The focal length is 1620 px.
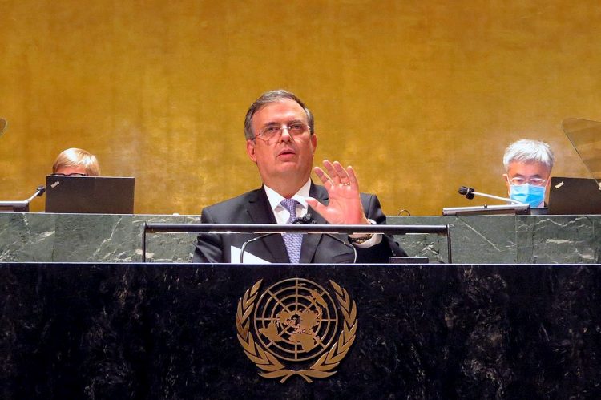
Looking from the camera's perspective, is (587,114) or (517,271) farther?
(587,114)

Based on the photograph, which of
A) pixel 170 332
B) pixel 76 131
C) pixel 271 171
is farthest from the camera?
pixel 76 131

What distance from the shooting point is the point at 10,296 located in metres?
3.14

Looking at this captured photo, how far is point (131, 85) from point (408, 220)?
6562 mm

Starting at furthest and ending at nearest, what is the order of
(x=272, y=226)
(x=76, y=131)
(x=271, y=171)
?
(x=76, y=131) > (x=271, y=171) > (x=272, y=226)

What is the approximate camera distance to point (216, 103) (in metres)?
13.9

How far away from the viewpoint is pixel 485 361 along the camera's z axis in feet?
10.3

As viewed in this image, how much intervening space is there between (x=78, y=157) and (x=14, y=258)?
2725 mm

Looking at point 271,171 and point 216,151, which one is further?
point 216,151

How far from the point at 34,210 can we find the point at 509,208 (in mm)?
6604

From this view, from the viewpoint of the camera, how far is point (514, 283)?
3180 millimetres

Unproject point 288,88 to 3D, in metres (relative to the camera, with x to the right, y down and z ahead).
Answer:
(-0.10, -0.96, 13.93)

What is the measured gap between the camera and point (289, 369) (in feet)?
10.4

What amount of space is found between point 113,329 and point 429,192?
35.4ft

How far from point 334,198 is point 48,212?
10.7 ft

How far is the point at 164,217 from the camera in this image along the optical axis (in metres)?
7.96

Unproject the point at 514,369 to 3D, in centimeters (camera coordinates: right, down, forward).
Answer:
(41, 33, 314)

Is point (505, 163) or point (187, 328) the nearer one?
point (187, 328)

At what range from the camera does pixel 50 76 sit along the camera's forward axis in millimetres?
13836

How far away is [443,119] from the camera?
14.0 m

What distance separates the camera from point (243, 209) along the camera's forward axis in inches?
227

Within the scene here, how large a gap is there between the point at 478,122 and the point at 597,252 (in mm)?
6743

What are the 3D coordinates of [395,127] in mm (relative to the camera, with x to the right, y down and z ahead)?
(820, -629, 14000)
